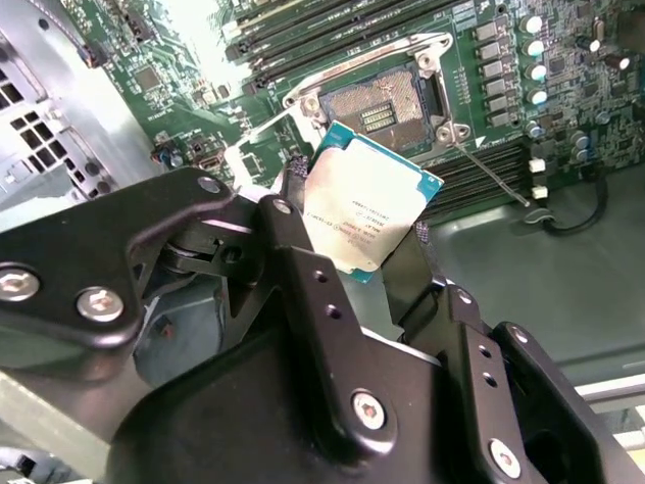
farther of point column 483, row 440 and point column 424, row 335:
Point column 424, row 335
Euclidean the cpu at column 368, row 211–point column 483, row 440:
9.1 cm
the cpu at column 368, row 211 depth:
14.7 cm
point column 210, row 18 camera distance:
22.0 cm
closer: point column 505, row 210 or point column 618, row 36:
Point column 618, row 36
